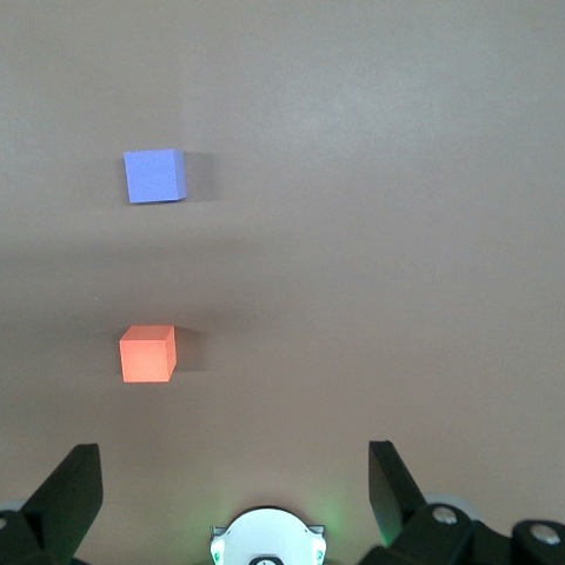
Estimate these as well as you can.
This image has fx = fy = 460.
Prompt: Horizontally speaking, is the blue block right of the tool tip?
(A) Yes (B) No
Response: B

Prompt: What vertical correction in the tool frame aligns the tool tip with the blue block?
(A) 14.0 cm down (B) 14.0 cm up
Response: B

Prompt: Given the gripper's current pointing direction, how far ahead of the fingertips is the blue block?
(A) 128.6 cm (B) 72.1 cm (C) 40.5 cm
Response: C

